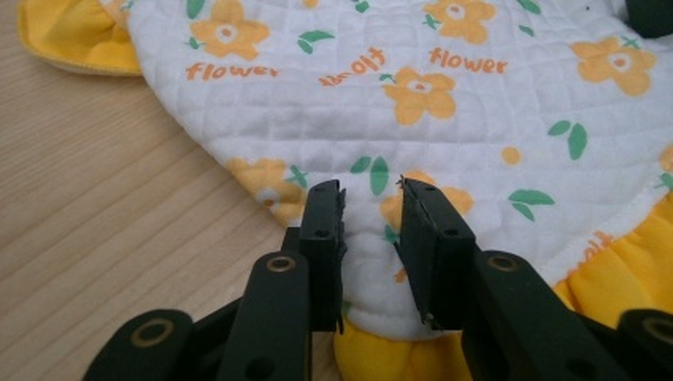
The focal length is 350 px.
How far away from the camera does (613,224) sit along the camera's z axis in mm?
99

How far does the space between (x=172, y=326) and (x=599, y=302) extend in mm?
102

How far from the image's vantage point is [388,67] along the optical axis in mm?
136

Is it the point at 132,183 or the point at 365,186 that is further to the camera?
the point at 132,183

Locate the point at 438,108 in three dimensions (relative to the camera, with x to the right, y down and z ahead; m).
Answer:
(0.037, -0.030, 0.126)

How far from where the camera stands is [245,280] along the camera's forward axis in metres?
0.112

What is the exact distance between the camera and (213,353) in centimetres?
6.5

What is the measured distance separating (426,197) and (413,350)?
3.9 cm

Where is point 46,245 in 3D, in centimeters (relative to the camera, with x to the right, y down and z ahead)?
(-9.8, 1.8, 11.5)

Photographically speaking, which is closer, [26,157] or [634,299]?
[634,299]

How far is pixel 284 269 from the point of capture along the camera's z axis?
0.069 m

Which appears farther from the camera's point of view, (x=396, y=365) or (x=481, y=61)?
(x=481, y=61)

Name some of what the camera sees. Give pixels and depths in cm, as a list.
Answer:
- white fabric (443, 111): 12.6 cm

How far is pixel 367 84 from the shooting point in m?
0.129

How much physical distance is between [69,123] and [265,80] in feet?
0.277

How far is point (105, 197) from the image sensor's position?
123 millimetres

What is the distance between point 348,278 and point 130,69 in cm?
12.7

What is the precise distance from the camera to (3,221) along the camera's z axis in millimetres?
119
